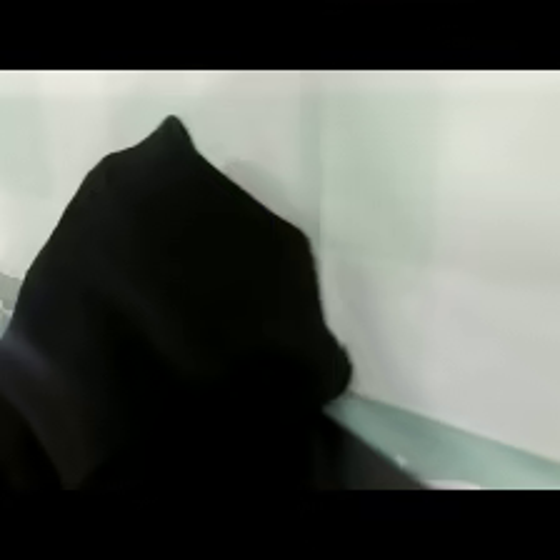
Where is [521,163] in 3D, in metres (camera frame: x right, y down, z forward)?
(0.060, -0.032, 0.124)

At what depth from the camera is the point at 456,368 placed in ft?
0.482

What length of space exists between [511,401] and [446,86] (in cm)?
7.6

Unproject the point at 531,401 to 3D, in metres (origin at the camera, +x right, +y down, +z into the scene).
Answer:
(0.069, 0.021, 0.137)

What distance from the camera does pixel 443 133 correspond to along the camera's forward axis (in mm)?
133

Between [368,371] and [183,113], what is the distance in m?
0.100

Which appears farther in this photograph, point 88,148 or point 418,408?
point 88,148

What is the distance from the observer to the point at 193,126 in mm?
182

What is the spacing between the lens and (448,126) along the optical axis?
0.432ft

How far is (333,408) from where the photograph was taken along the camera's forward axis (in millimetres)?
169

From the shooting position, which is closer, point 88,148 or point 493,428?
point 493,428

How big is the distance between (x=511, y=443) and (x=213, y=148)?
11.9 centimetres

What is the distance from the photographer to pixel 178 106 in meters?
0.185

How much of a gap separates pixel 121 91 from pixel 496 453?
0.540 feet

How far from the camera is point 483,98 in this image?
0.126 meters

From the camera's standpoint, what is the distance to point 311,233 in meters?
0.164

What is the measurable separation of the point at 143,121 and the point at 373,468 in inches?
5.32

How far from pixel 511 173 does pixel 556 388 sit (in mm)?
50

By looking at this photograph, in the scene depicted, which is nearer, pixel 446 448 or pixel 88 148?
pixel 446 448

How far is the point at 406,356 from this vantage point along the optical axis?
156 millimetres

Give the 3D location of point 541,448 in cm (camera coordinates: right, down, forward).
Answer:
(7.2, 3.3, 13.9)
